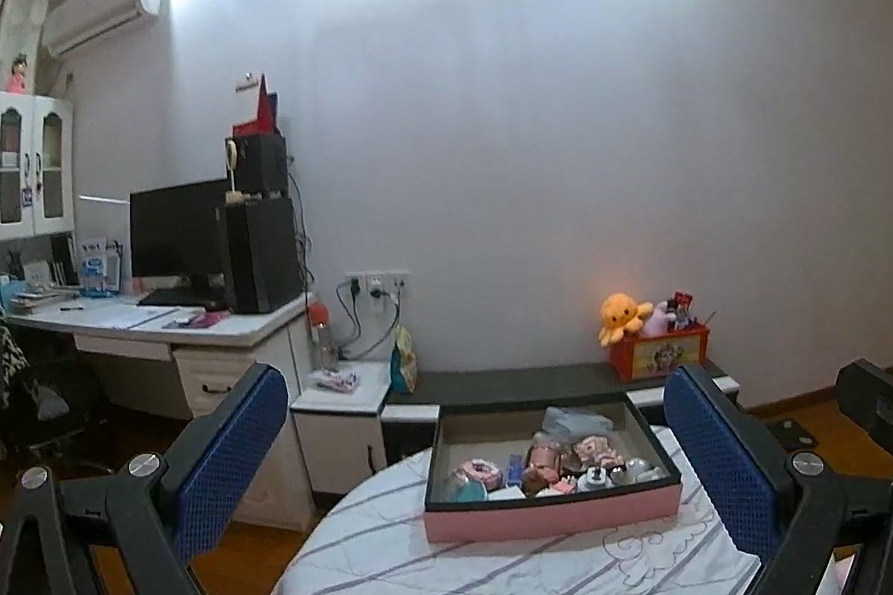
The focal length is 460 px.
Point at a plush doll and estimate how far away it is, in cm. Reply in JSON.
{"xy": [623, 317], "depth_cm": 142.6}
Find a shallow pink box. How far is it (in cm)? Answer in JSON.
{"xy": [496, 431], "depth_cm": 61.2}
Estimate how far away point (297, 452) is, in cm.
127.2
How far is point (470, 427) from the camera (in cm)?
61.3
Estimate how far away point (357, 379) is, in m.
1.457
